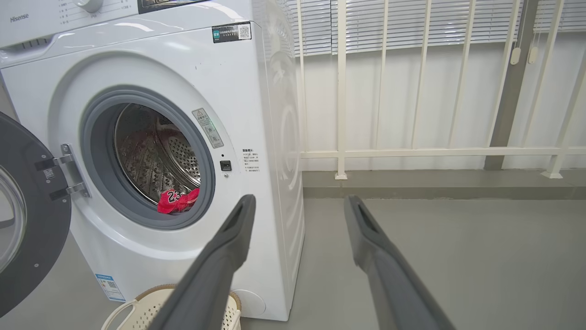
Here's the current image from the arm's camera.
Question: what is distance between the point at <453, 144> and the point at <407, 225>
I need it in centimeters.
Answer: About 63.4 centimeters.

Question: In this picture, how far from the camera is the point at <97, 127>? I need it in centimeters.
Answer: Approximately 52.3 centimeters.

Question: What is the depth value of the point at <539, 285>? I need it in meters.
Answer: The point at <539, 285> sits about 0.684 meters away.

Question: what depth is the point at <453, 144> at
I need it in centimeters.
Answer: Estimated at 130.8 centimeters.

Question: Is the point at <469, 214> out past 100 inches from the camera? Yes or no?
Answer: no

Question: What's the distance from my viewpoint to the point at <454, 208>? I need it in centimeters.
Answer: Around 116.0 centimeters.

